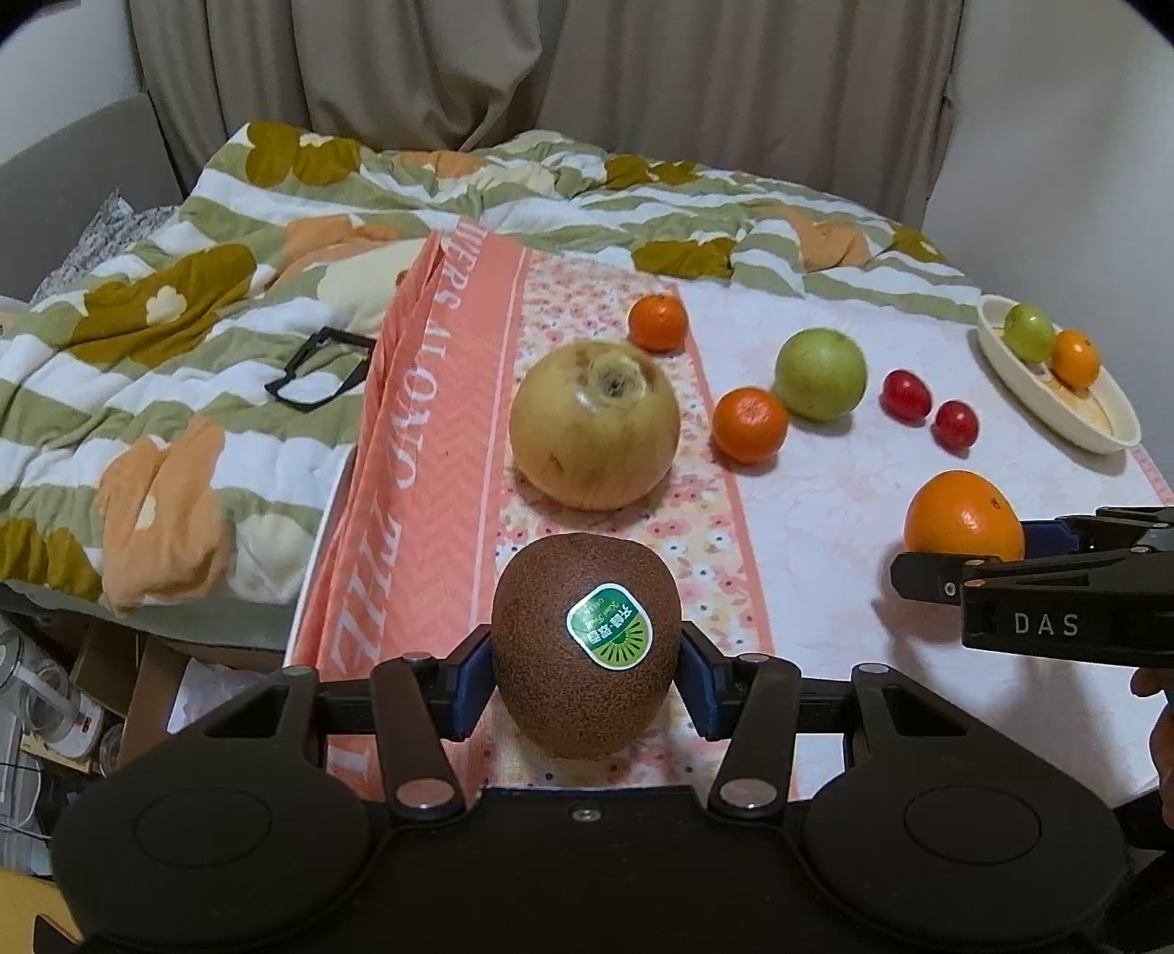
To fit around the brown kiwi, the fingers should spread 4.6cm.
The actual distance between the brown kiwi at x=579, y=638 and the rumpled quilt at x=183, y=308 is close to 85.6cm.
Looking through the camera, the rumpled quilt is about 62.1cm away.
